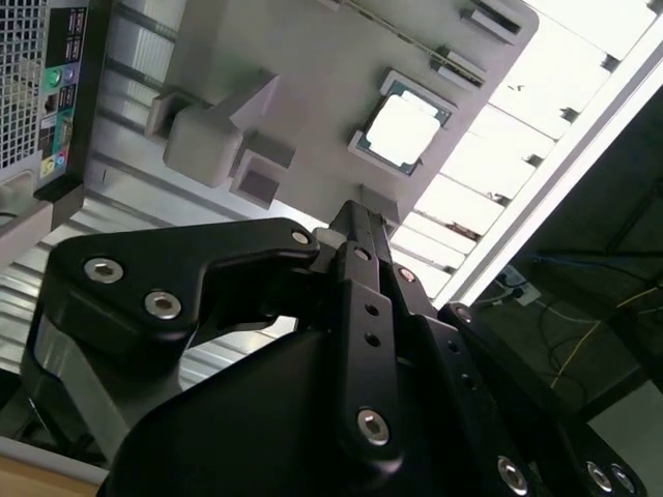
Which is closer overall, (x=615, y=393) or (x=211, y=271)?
(x=211, y=271)

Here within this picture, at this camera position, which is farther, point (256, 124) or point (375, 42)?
point (256, 124)

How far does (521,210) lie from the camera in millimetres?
347

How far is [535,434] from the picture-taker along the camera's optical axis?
9.0 cm

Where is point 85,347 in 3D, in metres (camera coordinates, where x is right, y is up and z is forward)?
(-0.041, -0.017, 0.069)

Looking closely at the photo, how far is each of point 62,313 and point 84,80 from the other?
11.64 inches

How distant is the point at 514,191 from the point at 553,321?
4.296ft

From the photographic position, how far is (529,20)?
0.253 m

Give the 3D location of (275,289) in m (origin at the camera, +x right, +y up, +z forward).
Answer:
(-0.015, -0.012, 0.112)

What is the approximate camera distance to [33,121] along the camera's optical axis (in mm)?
270

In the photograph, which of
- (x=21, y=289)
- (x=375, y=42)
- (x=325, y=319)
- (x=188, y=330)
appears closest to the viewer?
(x=188, y=330)

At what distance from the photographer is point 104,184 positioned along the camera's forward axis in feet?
1.178

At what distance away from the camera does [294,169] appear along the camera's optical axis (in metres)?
0.333

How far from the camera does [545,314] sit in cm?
142.0

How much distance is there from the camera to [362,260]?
121 millimetres

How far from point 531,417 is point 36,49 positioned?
1.020ft

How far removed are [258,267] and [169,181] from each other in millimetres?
288

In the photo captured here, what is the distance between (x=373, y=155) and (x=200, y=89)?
14.0cm

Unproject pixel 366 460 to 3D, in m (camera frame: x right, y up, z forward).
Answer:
(0.005, -0.030, 0.057)

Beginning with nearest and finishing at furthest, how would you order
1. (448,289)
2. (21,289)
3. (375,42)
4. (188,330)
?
(188,330)
(375,42)
(448,289)
(21,289)

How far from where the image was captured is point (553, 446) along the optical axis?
84mm

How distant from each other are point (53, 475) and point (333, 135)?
1003 millimetres

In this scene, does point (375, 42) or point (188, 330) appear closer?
point (188, 330)
